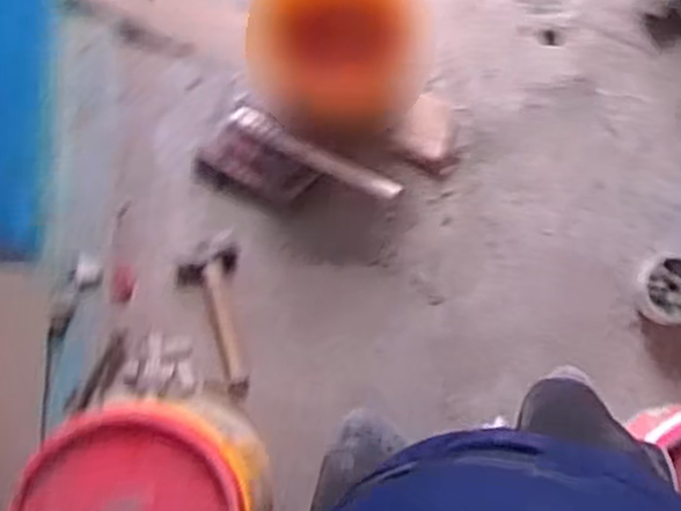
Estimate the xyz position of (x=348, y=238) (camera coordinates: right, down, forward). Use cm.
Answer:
(1.5, -3.1, 155.6)

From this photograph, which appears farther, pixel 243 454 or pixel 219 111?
pixel 219 111

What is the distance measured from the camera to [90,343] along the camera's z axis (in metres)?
1.576

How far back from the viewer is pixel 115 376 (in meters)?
1.571

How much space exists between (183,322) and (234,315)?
8.7 cm

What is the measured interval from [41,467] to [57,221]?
0.523 meters

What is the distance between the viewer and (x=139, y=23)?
1.609m

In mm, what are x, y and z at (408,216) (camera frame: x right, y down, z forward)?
(121, -70, 1555)

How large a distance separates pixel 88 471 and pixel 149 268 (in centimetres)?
43.4

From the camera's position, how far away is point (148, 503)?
1251 mm

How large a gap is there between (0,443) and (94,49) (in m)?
0.795

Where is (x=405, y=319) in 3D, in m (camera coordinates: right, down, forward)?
(0.116, 0.111, 1.557)

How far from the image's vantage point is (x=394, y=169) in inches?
62.84

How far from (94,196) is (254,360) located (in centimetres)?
40.6

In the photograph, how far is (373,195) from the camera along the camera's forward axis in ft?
5.032

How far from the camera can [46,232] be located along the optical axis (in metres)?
1.635

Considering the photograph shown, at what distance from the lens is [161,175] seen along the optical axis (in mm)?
1608

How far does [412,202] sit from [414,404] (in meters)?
0.354

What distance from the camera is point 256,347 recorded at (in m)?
1.568

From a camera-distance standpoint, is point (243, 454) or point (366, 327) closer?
point (243, 454)
